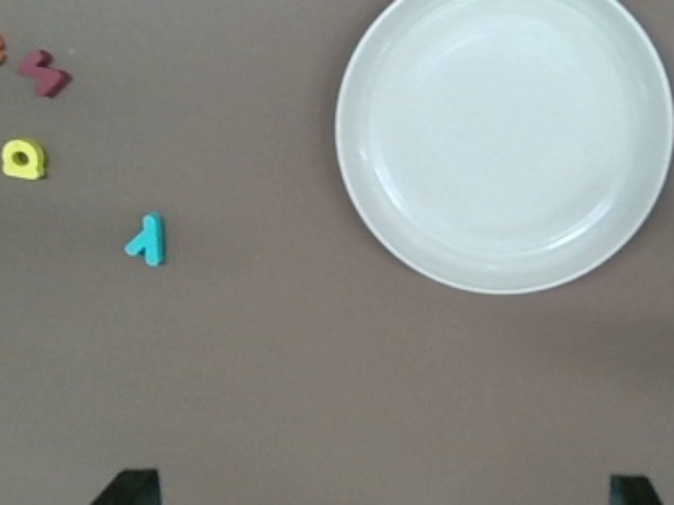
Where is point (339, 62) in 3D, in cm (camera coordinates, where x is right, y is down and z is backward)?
(0.3, -11.8, -47.0)

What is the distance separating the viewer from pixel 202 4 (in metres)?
0.478

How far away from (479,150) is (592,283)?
11.3 cm

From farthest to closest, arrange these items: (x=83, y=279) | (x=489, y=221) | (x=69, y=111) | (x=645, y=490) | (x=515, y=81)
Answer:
1. (x=83, y=279)
2. (x=69, y=111)
3. (x=489, y=221)
4. (x=515, y=81)
5. (x=645, y=490)

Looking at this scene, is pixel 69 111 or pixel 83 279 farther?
pixel 83 279

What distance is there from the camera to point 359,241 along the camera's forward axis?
0.504 metres

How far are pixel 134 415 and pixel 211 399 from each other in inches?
2.42

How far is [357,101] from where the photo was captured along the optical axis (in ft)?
1.497

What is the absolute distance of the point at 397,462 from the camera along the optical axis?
0.549 m

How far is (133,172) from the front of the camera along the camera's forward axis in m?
0.523

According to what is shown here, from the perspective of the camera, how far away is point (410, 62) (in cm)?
45.2

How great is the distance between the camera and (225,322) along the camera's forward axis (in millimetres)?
544

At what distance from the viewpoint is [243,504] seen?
1.931 ft

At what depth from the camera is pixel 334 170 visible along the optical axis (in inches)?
19.40

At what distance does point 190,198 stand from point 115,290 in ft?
0.297

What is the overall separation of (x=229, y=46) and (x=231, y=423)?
265 millimetres

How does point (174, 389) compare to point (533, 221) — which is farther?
point (174, 389)

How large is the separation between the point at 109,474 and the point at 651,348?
0.407m

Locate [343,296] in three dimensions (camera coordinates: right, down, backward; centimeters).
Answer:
(0.6, 2.9, -51.9)

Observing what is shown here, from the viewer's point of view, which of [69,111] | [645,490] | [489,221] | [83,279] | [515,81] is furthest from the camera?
[83,279]

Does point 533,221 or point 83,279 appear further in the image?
point 83,279

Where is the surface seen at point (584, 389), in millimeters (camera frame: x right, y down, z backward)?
(166, 92, -500)

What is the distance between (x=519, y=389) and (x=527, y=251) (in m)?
0.102
